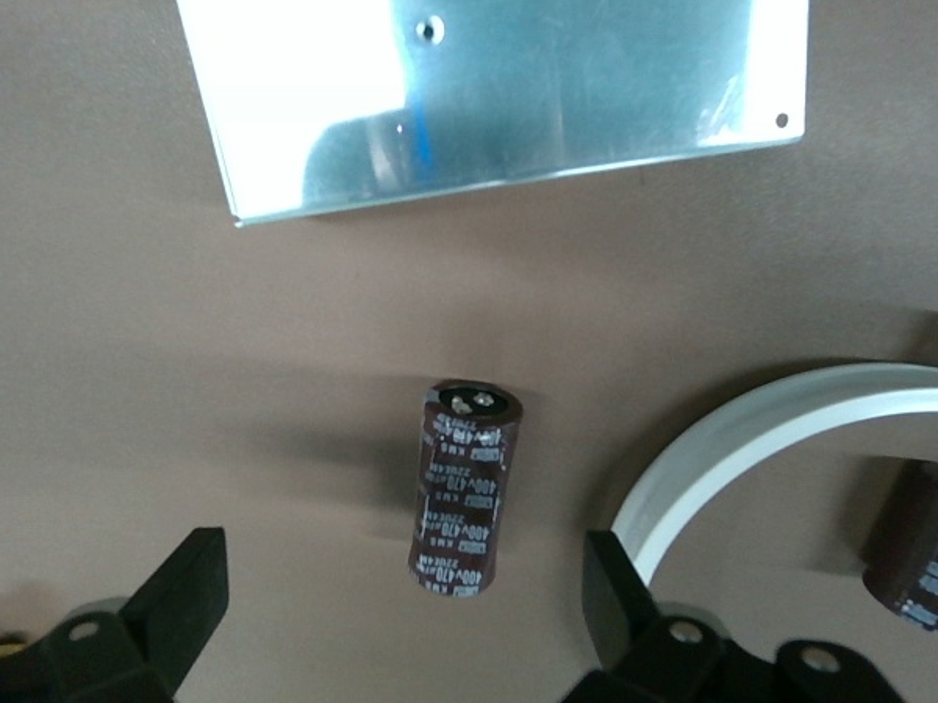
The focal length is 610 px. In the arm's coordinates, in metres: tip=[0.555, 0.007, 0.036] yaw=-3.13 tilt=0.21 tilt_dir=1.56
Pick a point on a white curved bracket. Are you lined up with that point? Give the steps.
White curved bracket: at (773, 417)
Spot straight below the gripper: (409, 516)
Error right in the picture ≈ 0.108 m
Error up in the picture ≈ 0.030 m
Picture right, in the arm's axes = (cos(yaw), sin(yaw)) = (cos(-3.13), sin(-3.13)) = (-1.000, -0.012)
Picture up, in the arm's axes = (-sin(yaw), cos(yaw)) = (0.012, -1.000)
Move = error right × picture right + error up × picture up = 0.108 × (-1.000, -0.012) + 0.030 × (0.012, -1.000) = (-0.108, -0.031) m
Target = tip + move = (0.555, 0.007) + (-0.108, -0.031) = (0.447, -0.024) m
Distance to move = √((-0.108)² + (-0.031)²) = 0.112 m
Lined up (within 0.02 m)? 0.112 ≥ 0.02, so no
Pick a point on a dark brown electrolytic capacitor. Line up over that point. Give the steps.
Dark brown electrolytic capacitor: at (901, 555)
Spot straight below the gripper: (409, 516)
Error right in the picture ≈ 0.160 m
Error up in the picture ≈ -0.022 m
Picture right, in the arm's axes = (cos(yaw), sin(yaw)) = (cos(-3.13), sin(-3.13)) = (-1.000, -0.012)
Picture up, in the arm's axes = (-sin(yaw), cos(yaw)) = (0.012, -1.000)
Move = error right × picture right + error up × picture up = 0.160 × (-1.000, -0.012) + (-0.022) × (0.012, -1.000) = (-0.160, 0.020) m
Target = tip + move = (0.555, 0.007) + (-0.160, 0.020) = (0.395, 0.027) m
Distance to move = √((-0.160)² + 0.020²) = 0.161 m
Lined up already (within 0.02 m)? 0.161 ≥ 0.02, so no
